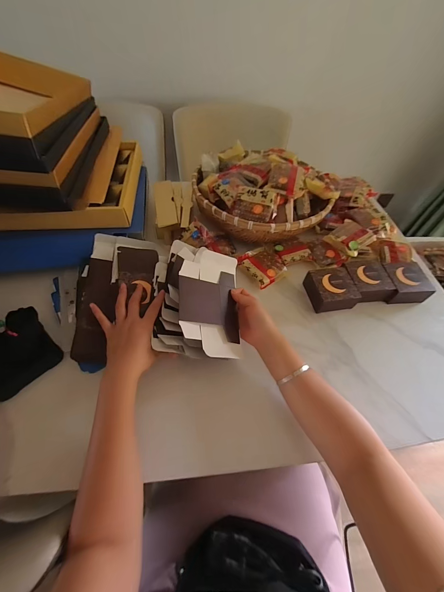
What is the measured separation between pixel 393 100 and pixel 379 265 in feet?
5.320

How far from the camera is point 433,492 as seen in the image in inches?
38.67

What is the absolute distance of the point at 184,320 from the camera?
43.0cm

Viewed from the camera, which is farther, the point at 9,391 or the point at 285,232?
the point at 285,232

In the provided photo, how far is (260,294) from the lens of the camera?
0.597m

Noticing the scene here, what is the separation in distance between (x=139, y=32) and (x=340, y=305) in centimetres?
153.4

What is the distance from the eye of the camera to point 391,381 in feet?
1.662

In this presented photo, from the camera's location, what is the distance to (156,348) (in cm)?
43.0

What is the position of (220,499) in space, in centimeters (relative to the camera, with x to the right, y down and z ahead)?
(-0.4, 39.4, 48.5)

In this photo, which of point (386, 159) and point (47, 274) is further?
point (386, 159)

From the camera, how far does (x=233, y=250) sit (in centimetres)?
62.6

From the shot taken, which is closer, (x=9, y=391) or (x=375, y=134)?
(x=9, y=391)

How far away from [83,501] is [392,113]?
2.242 metres

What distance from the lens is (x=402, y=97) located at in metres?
1.578

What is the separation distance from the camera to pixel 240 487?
19.59 inches

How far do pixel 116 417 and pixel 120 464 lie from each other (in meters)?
0.061

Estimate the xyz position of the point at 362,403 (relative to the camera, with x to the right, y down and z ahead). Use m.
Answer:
(0.252, 0.195, 0.474)

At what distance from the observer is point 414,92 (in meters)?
1.528

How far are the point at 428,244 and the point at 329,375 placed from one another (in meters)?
0.638

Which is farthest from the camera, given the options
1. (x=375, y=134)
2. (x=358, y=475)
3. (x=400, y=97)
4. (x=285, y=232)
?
(x=375, y=134)

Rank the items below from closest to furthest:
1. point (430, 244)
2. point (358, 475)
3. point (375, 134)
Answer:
point (358, 475) → point (430, 244) → point (375, 134)

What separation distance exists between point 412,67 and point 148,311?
2.001 m

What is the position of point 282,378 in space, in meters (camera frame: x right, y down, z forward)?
(0.100, 0.139, 0.432)
